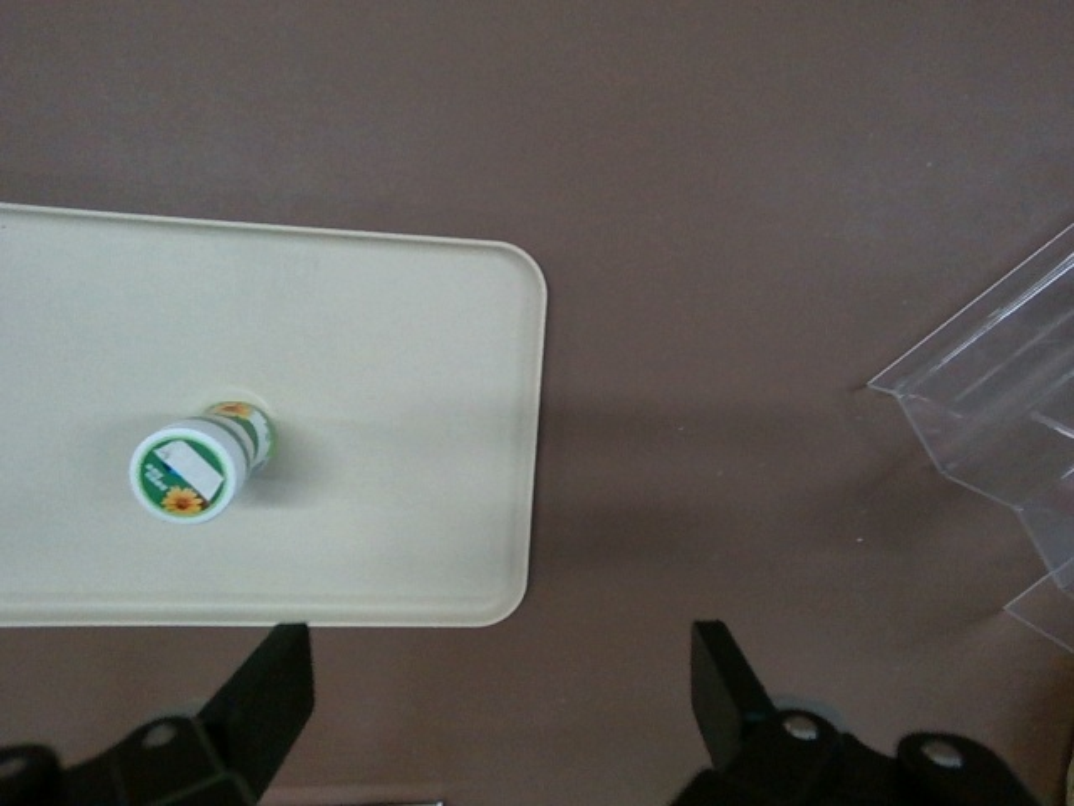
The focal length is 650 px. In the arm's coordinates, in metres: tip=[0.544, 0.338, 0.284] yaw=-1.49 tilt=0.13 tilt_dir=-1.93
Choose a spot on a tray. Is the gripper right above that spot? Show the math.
Tray: at (403, 336)
Going straight down, the gripper lands at: (480, 405)
Offset right in the image ≈ -0.049 m
Offset up in the image ≈ 0.048 m
Image right, in the arm's axes = (cos(yaw), sin(yaw)) = (cos(-1.49), sin(-1.49)) = (0.081, -0.997)
Image up, in the arm's axes = (-sin(yaw), cos(yaw)) = (0.997, 0.081)
Move = offset right × image right + offset up × image up = -0.049 × (0.081, -0.997) + 0.048 × (0.997, 0.081) = (0.044, 0.053) m
Target = tip + move = (0.544, 0.338) + (0.044, 0.053) = (0.588, 0.391) m
Distance to move = √(0.044² + 0.053²) = 0.069 m
Lined up (within 0.02 m)? 0.069 ≥ 0.02, so no
